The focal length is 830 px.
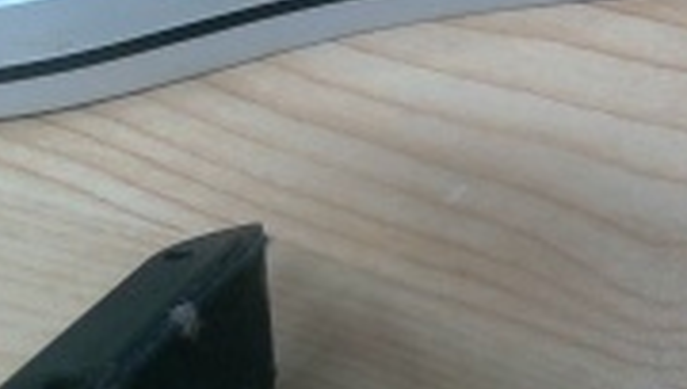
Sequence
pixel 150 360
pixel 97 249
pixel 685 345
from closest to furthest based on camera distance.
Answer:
1. pixel 150 360
2. pixel 685 345
3. pixel 97 249

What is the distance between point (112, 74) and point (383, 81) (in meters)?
0.038

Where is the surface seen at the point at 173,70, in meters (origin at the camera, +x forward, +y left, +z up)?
(0.129, 0.024, 0.018)

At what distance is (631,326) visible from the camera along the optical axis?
0.100 metres

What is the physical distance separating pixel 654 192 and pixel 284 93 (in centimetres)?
5.6

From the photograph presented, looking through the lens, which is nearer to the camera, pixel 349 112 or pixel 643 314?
pixel 643 314

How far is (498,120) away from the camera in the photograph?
0.392 ft

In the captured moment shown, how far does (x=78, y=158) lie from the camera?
12.9 cm

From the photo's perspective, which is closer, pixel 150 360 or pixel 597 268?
pixel 150 360

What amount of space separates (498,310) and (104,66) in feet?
0.212

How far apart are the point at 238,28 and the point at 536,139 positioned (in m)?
0.045

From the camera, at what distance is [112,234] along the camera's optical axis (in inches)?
4.76

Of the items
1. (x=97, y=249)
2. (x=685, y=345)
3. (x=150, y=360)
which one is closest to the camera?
(x=150, y=360)

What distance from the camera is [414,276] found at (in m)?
0.109

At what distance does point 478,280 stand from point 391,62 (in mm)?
39

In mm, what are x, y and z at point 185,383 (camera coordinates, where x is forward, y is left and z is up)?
(73, 13, -16)

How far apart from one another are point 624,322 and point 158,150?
2.76 inches

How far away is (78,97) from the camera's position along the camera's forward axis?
0.130 metres

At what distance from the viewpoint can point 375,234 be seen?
0.114 m

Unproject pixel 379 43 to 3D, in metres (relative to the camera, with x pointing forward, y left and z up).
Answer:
(0.131, -0.006, 0.023)

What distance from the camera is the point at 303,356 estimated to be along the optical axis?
4.19 inches

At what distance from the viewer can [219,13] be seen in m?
0.120

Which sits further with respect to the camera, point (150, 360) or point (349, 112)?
point (349, 112)
